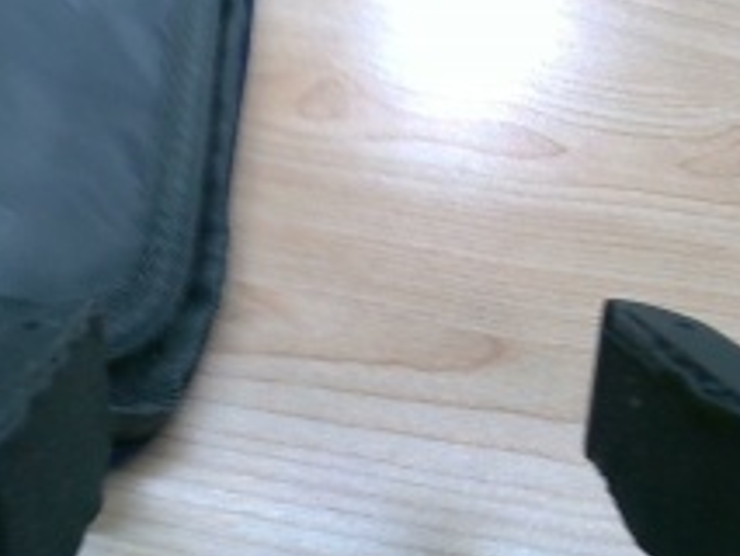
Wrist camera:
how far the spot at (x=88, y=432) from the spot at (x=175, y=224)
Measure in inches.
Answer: 2.9
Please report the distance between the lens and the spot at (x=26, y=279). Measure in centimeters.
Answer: 13.8
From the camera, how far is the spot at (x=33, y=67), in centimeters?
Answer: 16.5
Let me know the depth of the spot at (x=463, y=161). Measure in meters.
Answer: 0.183
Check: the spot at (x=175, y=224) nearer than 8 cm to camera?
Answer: No
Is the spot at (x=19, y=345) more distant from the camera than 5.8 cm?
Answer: Yes
